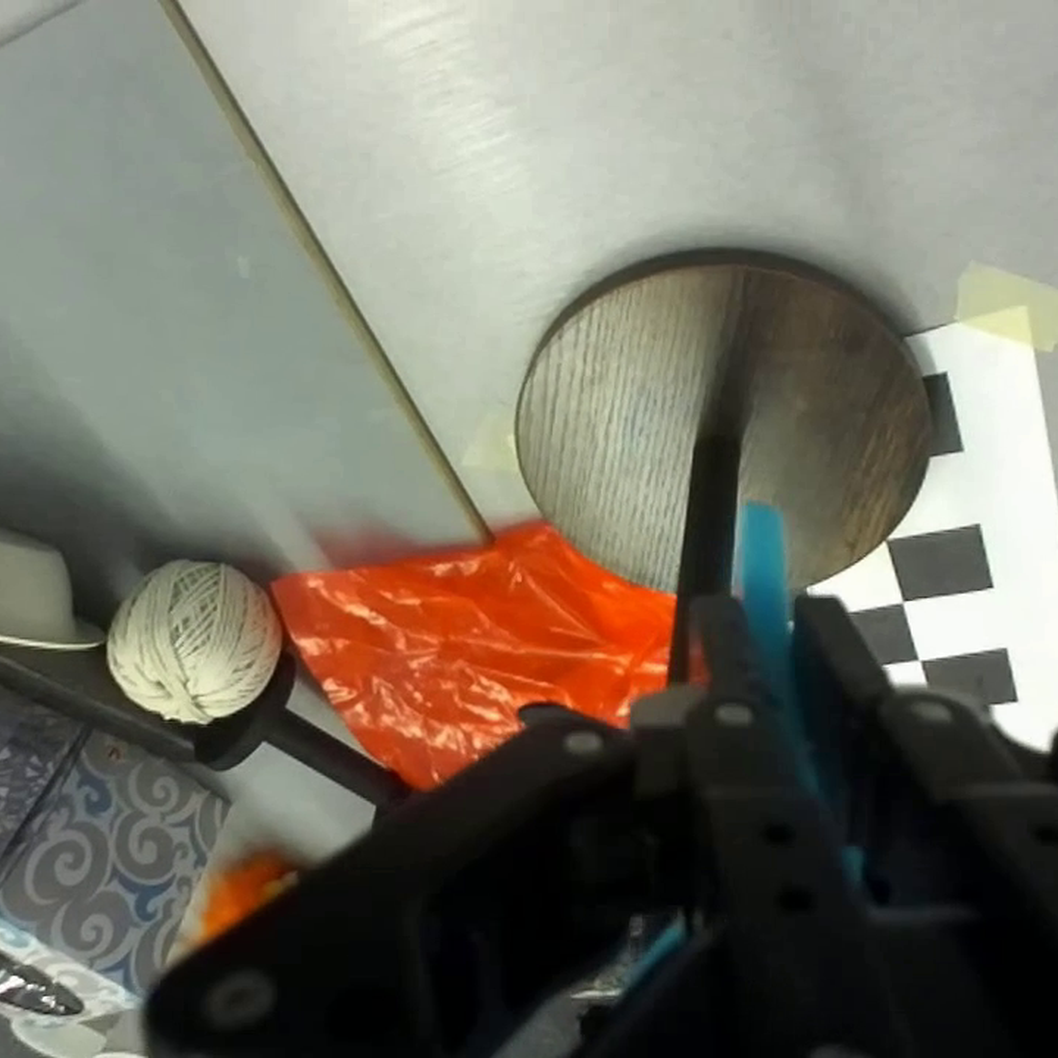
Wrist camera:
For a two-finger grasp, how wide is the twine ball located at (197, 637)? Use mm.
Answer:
76
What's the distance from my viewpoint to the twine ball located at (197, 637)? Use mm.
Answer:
503
